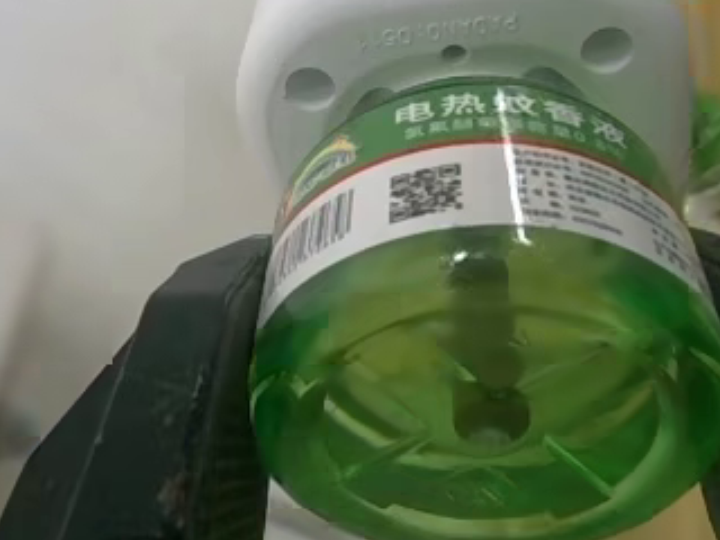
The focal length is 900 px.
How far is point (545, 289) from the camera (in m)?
0.066
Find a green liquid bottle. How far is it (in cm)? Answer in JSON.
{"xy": [493, 365], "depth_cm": 7.1}
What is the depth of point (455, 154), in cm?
7.3
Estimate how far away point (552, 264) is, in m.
0.066
